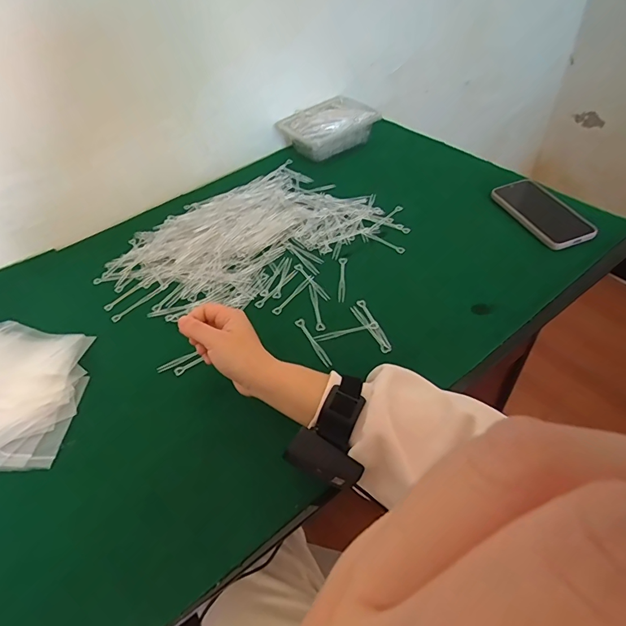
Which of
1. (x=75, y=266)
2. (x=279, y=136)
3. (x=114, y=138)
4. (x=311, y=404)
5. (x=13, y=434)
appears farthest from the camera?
(x=279, y=136)

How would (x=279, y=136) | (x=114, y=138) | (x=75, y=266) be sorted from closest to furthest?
(x=75, y=266) < (x=114, y=138) < (x=279, y=136)

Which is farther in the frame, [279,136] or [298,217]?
[279,136]

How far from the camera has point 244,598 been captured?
1.672 ft

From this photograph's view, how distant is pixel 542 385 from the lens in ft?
4.23

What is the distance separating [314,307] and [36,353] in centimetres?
36.1

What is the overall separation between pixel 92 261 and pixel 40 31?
35.1 centimetres

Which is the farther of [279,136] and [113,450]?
[279,136]

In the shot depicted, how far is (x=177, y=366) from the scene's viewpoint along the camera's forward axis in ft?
1.75

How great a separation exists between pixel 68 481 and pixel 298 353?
28.7 cm

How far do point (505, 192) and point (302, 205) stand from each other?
34.2 centimetres

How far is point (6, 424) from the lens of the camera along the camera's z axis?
0.48 m

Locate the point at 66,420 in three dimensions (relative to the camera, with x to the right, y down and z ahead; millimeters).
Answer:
(-288, 126, 499)

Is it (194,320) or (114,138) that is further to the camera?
(114,138)

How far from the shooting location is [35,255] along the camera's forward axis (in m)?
0.70

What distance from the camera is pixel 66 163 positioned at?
28.17 inches

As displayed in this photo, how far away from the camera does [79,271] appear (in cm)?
67.2

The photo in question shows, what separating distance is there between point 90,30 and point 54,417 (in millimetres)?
608

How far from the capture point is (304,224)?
0.69 metres

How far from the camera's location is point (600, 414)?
124.8 cm

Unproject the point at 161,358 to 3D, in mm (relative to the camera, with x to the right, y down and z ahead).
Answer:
(-194, 59, 548)

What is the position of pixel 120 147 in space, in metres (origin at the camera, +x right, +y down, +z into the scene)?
(-0.347, -0.299, 0.768)

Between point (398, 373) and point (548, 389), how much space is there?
107.5 cm
